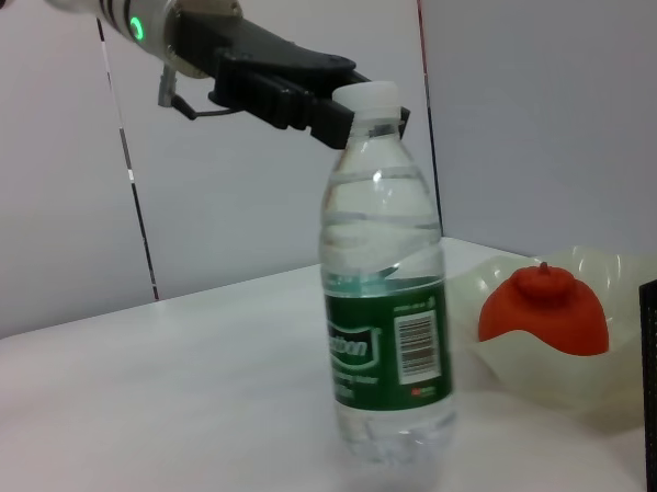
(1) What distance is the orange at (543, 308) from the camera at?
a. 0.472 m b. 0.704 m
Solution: a
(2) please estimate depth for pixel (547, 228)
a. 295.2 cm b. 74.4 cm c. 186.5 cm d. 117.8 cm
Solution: b
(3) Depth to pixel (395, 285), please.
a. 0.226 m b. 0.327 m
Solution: b
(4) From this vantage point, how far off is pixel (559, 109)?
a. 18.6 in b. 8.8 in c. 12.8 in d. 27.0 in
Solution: d
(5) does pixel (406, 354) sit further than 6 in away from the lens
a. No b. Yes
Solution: b
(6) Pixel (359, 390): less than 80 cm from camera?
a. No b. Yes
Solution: b
